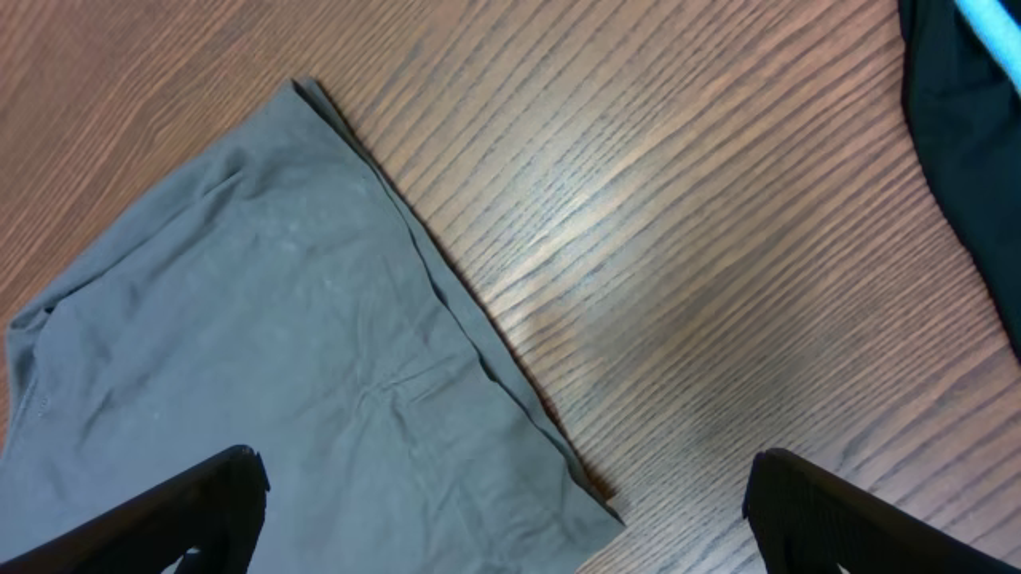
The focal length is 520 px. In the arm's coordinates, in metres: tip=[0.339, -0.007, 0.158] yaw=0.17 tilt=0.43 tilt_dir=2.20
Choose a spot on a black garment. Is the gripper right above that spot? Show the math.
Black garment: at (962, 102)
Spot straight below the gripper: (573, 338)
Error right in the image ≈ 0.160 m
Error up in the image ≈ 0.105 m
Image right, in the arm's axes = (cos(yaw), sin(yaw)) = (cos(0.17), sin(0.17)) = (0.986, 0.169)
Image up, in the arm's axes = (-sin(yaw), cos(yaw)) = (-0.169, 0.986)
Move = error right × image right + error up × image up = 0.160 × (0.986, 0.169) + 0.105 × (-0.169, 0.986) = (0.140, 0.131) m
Target = tip + move = (0.339, -0.007) + (0.140, 0.131) = (0.479, 0.124) m
Distance to move = √(0.140² + 0.131²) = 0.192 m
Lined up (within 0.02 m)? 0.192 ≥ 0.02, so no
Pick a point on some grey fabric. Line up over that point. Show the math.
Grey fabric: at (264, 321)
Spot straight below the gripper: (573, 338)
Error right in the image ≈ -0.178 m
Error up in the image ≈ 0.002 m
Image right, in the arm's axes = (cos(yaw), sin(yaw)) = (cos(0.17), sin(0.17)) = (0.986, 0.169)
Image up, in the arm's axes = (-sin(yaw), cos(yaw)) = (-0.169, 0.986)
Move = error right × image right + error up × image up = -0.178 × (0.986, 0.169) + 0.002 × (-0.169, 0.986) = (-0.176, -0.028) m
Target = tip + move = (0.339, -0.007) + (-0.176, -0.028) = (0.163, -0.035) m
Distance to move = √((-0.176)² + (-0.028)²) = 0.178 m
Lined up to begin with (within 0.02 m)? 0.178 ≥ 0.02, so no
